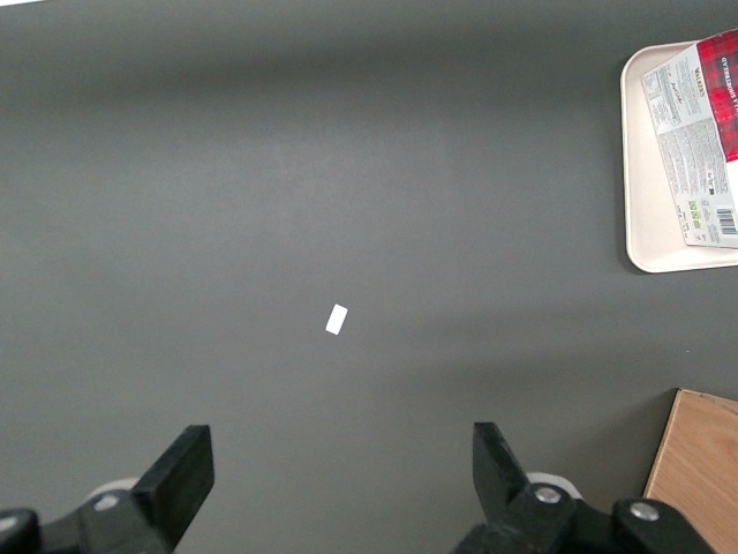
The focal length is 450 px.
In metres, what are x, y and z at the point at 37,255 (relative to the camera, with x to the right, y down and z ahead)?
(-0.431, -0.035, 0.572)

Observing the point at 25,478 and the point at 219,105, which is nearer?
the point at 219,105

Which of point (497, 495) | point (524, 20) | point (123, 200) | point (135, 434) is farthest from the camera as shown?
point (135, 434)

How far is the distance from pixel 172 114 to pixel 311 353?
34.3 cm

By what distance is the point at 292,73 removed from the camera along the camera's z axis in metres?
0.537

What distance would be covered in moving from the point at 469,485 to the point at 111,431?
49.0 centimetres

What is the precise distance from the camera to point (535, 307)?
557mm

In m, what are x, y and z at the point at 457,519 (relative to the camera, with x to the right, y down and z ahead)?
(0.116, 0.323, 0.606)

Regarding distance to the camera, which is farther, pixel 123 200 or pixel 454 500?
pixel 454 500

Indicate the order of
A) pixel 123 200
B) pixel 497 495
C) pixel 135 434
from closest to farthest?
pixel 497 495 → pixel 123 200 → pixel 135 434

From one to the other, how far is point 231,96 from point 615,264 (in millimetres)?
513

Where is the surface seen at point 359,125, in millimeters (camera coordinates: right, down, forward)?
(-16, -191, 541)

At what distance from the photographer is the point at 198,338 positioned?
0.578 meters

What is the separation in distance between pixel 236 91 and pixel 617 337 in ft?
1.836

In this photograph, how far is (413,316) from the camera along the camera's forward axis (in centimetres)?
56.4

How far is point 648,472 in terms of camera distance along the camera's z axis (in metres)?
0.578

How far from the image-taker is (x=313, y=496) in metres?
0.605

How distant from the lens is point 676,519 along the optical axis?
8.9cm

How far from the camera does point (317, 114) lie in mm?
542

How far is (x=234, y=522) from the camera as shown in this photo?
0.616 metres

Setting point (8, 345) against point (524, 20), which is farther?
point (8, 345)

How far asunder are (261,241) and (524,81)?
372mm

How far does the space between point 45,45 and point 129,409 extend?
0.464m
